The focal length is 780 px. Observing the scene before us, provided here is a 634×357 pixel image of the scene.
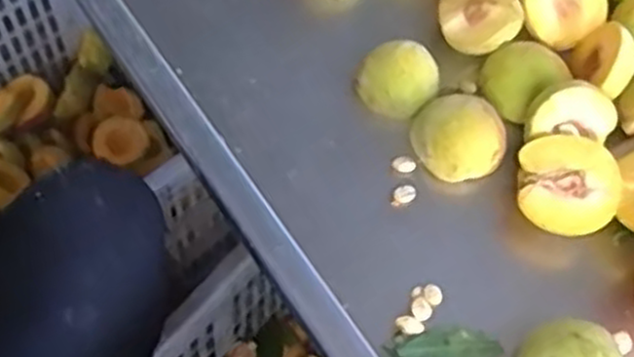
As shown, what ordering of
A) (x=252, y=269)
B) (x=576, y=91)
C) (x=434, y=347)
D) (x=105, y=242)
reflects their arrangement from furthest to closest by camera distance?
(x=252, y=269) > (x=576, y=91) > (x=434, y=347) > (x=105, y=242)

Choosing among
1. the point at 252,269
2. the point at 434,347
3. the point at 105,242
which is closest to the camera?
the point at 105,242

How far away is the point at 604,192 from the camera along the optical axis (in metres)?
0.490

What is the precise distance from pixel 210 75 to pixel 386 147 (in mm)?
135

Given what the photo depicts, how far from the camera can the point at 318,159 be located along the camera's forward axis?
0.527 metres

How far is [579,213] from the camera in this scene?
0.487 m

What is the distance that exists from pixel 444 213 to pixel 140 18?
0.260 meters

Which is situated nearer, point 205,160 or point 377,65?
point 205,160

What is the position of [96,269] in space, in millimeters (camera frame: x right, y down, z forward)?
(-117, 49, 413)

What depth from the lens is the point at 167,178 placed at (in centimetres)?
65.5

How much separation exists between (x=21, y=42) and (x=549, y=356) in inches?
28.43

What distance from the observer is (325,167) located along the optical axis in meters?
0.523

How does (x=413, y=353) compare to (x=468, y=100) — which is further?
(x=468, y=100)

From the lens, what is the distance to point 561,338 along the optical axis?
1.434ft

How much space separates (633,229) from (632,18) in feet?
0.577

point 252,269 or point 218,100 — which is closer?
point 218,100

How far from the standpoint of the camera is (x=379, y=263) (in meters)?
0.492

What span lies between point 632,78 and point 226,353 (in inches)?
16.82

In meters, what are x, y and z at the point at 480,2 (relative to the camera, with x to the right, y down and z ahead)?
(0.117, -0.126, 0.562)

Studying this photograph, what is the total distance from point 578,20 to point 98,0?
340 millimetres

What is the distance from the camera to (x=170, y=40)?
1.869 feet

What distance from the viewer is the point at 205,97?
54.9cm

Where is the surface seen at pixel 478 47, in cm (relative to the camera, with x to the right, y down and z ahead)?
(11.5, -9.3, 56.0)
